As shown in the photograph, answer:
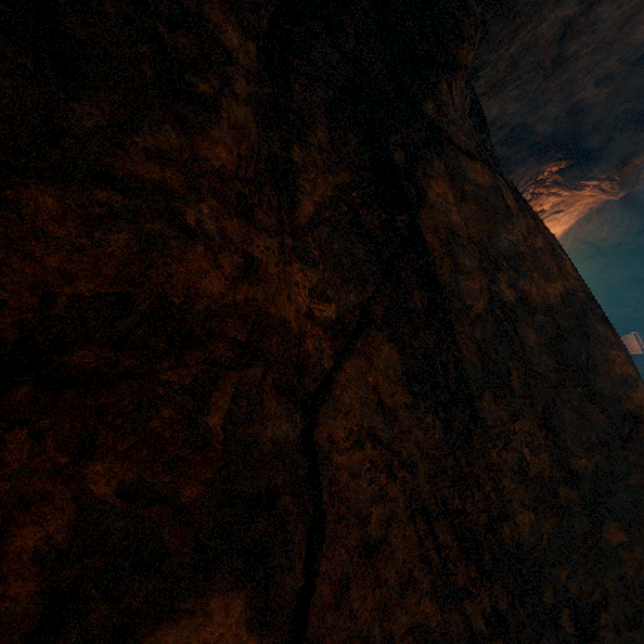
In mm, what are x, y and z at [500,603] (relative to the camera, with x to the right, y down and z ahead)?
(772, 1220, 2166)

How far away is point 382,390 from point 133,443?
3.99 ft

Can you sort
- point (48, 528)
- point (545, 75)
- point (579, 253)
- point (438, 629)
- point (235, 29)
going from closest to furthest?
1. point (48, 528)
2. point (235, 29)
3. point (438, 629)
4. point (545, 75)
5. point (579, 253)

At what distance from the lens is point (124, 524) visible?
3.56 feet

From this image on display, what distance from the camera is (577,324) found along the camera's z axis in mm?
3166

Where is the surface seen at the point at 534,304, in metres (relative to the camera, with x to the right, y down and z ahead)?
(1.33, -0.12, 3.05)

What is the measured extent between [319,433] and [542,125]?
7268 millimetres

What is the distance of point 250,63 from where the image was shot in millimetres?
1704

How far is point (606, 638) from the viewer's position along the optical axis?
236cm

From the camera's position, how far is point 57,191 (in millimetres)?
1152

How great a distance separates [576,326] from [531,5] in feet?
7.91

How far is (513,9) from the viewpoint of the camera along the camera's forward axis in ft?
11.3

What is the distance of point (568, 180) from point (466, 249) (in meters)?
7.36

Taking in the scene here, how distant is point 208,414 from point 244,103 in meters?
1.09

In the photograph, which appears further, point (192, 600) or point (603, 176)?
point (603, 176)

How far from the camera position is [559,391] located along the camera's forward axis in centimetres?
284

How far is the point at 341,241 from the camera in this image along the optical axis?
2.16m

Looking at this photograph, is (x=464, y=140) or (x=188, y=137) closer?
(x=188, y=137)

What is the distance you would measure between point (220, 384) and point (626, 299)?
2588 cm

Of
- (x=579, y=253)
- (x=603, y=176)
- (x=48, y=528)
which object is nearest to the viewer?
(x=48, y=528)

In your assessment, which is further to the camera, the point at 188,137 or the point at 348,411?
the point at 348,411

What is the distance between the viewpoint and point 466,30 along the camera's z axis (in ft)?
9.80

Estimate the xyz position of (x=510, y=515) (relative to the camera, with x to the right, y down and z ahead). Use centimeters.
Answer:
(91, 93, 240)
